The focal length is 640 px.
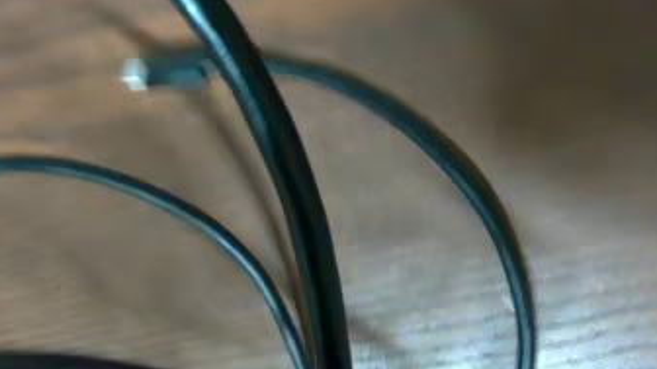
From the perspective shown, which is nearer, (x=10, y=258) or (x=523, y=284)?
(x=523, y=284)

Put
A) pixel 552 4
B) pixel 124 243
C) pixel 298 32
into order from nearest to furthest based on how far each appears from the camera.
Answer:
pixel 552 4 < pixel 298 32 < pixel 124 243

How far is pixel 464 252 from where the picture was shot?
173 mm

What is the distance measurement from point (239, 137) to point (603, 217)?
0.343 ft

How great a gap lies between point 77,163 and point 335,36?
0.099 m

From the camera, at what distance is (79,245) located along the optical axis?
0.216m

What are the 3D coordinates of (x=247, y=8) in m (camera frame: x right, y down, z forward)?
(-0.024, -0.052, 0.192)

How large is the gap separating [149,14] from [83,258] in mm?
85

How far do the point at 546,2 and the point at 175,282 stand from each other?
0.137 meters

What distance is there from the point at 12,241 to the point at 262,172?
0.103 m

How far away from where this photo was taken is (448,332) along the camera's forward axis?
0.573ft

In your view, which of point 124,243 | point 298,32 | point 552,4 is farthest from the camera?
point 124,243

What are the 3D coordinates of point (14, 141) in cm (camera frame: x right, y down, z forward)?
(-11.1, -1.5, 22.4)

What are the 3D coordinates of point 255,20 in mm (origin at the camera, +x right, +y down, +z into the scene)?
(-22, -49, 191)

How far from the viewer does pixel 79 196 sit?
8.48 inches

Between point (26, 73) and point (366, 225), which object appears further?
point (26, 73)

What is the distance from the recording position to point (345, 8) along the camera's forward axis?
0.182 meters

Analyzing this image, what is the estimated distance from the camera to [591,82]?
16.1 centimetres

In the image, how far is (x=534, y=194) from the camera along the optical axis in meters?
0.166

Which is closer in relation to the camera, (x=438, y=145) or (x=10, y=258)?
(x=438, y=145)

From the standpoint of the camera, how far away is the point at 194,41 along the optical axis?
198mm

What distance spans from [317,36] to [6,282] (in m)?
0.145

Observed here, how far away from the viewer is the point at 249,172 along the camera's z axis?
0.635 feet
